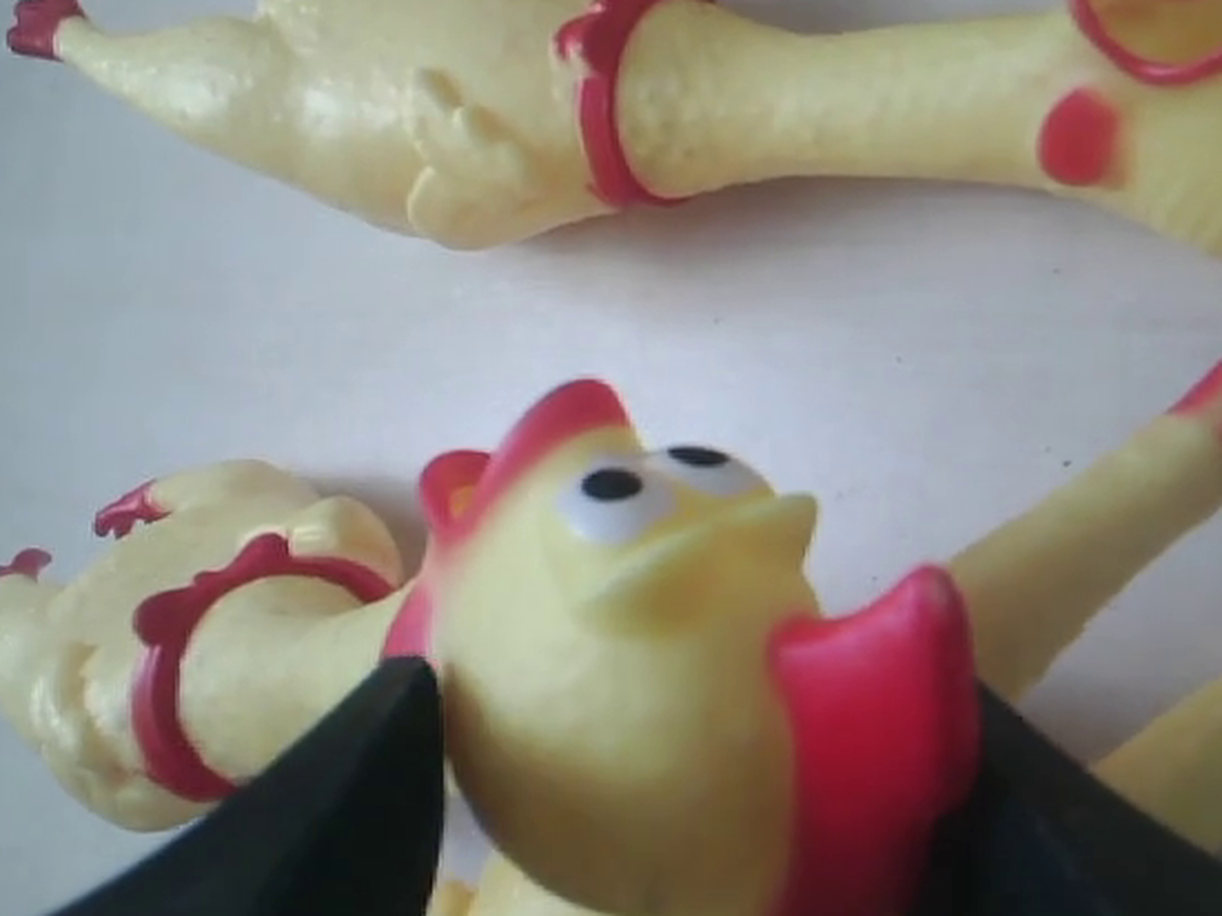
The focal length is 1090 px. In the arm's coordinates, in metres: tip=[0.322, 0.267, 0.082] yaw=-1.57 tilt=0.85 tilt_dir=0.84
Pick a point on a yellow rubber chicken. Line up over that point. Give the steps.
Yellow rubber chicken: at (473, 103)
Where the gripper would land: (658, 729)
Gap right in the picture: about -0.082 m
Gap up in the picture: about 0.115 m
Picture right, in the arm's axes = (cos(yaw), sin(yaw)) = (cos(-1.57), sin(-1.57)) = (0.001, -1.000)
Picture up, in the arm's axes = (-sin(yaw), cos(yaw)) = (1.000, 0.001)
Move = gap right * picture right + gap up * picture up = -0.082 * (0.001, -1.000) + 0.115 * (1.000, 0.001) = (0.115, 0.082) m
Target = tip + move = (0.322, 0.267) + (0.115, 0.082) = (0.437, 0.349) m
Length of the move = sqrt(0.115^2 + 0.082^2) = 0.141 m
Lined up before the move (within 0.02 m)? 0.141 >= 0.02, so no
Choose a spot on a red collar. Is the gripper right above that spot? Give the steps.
Red collar: at (595, 36)
Where the gripper would land: (658, 729)
Gap right in the picture: about -0.056 m
Gap up in the picture: about 0.124 m
Picture right, in the arm's axes = (cos(yaw), sin(yaw)) = (cos(-1.57), sin(-1.57)) = (0.001, -1.000)
Picture up, in the arm's axes = (-sin(yaw), cos(yaw)) = (1.000, 0.001)
Move = gap right * picture right + gap up * picture up = -0.056 * (0.001, -1.000) + 0.124 * (1.000, 0.001) = (0.124, 0.056) m
Target = tip + move = (0.322, 0.267) + (0.124, 0.056) = (0.446, 0.323) m
Length of the move = sqrt(0.124^2 + 0.056^2) = 0.136 m
Lined up (within 0.02 m)? 0.136 >= 0.02, so no
